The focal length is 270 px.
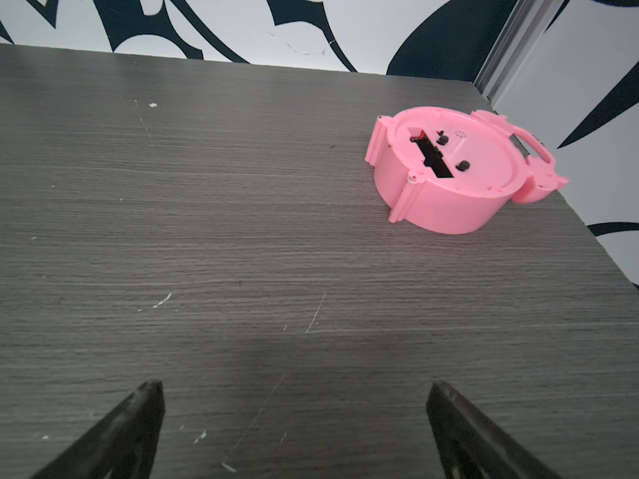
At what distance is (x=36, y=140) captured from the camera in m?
0.216

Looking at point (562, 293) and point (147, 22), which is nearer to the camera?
point (562, 293)

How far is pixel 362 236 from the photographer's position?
198 mm

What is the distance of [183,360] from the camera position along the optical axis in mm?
135

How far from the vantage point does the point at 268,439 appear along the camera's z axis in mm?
121

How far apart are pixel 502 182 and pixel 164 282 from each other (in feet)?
0.747

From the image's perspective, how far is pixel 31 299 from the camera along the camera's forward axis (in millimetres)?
142

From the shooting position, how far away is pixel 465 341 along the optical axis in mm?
162

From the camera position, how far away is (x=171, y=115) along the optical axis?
0.257m

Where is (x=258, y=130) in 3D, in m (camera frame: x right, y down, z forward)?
(-0.060, -0.099, 0.260)

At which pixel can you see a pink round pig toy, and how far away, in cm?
(453,170), 19.2 cm

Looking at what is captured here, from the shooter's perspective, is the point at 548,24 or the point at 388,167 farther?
the point at 548,24

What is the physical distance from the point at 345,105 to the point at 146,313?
27.8 cm

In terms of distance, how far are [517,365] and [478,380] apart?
0.028 metres

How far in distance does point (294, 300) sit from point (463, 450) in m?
0.105

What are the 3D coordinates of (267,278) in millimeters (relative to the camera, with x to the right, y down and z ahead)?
(-33, 23, 168)

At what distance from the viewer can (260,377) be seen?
0.135m

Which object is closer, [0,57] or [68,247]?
[68,247]
